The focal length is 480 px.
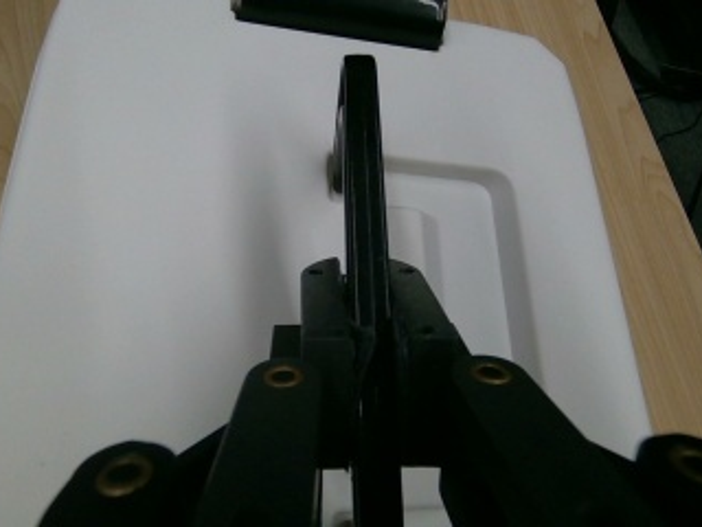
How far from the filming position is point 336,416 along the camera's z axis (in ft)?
0.250

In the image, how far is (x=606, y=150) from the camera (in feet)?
1.260

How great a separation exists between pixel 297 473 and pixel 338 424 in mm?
24

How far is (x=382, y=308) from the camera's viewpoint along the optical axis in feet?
0.291

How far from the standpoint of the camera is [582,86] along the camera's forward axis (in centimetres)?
39.9

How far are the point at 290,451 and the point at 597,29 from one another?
18.91 inches

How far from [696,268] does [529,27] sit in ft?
0.753

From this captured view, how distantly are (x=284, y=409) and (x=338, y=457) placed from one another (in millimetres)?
19

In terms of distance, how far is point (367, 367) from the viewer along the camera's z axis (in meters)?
0.084

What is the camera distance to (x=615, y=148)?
0.387 m

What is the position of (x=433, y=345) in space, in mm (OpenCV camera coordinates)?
(13, 13, 76)

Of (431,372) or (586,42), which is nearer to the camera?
(431,372)

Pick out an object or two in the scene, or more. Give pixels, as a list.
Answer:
- lid (161,220)

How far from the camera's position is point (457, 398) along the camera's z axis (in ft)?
0.225

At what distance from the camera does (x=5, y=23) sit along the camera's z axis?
294 mm

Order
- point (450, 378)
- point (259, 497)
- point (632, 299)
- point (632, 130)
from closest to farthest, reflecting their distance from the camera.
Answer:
point (259, 497) → point (450, 378) → point (632, 299) → point (632, 130)

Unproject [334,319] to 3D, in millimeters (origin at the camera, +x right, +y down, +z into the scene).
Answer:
(-3, 10, 84)

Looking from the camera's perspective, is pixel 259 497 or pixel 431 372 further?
pixel 431 372
